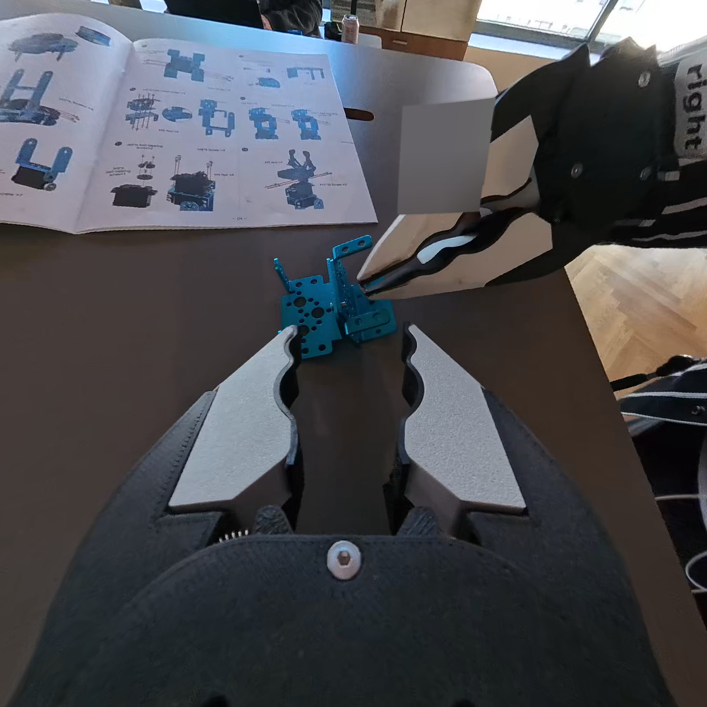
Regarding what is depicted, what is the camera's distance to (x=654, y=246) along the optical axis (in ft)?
0.77

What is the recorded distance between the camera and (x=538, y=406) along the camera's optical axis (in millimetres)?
178

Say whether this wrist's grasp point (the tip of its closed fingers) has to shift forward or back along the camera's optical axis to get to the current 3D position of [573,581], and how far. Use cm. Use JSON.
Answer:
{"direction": "back", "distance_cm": 10.2}

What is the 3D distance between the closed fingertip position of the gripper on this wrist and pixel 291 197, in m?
0.15

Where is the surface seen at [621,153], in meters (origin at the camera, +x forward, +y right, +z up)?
(0.143, 0.129, 0.096)

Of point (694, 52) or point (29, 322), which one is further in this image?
point (29, 322)

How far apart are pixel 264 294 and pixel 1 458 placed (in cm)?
14.6

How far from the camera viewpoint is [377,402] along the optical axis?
16.9cm

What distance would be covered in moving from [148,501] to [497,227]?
0.18m

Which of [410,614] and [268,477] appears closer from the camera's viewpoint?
[410,614]

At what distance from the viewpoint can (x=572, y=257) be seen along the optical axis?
16.4 cm

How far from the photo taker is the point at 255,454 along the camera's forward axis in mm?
73

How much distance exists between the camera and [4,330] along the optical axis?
163 millimetres

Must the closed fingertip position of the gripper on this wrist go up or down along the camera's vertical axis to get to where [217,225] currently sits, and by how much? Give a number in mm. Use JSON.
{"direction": "up", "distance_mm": 78}

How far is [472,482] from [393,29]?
9.736ft

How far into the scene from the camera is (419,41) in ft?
6.68

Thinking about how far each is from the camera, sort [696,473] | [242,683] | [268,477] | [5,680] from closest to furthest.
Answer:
[242,683] < [268,477] < [5,680] < [696,473]

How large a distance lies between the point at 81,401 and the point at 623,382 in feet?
1.24

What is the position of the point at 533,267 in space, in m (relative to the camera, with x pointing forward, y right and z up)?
(0.161, 0.098, 0.047)

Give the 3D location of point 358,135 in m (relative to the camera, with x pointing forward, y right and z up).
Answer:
(0.287, 0.005, 0.211)

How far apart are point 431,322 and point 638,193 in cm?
12.2

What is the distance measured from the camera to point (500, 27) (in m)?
2.44

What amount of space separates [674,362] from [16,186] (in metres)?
0.52

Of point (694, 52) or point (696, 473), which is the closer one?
point (694, 52)

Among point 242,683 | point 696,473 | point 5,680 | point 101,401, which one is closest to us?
point 242,683

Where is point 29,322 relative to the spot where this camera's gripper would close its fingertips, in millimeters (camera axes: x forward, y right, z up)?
(14, -181, 3)

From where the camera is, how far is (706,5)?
2.32 meters
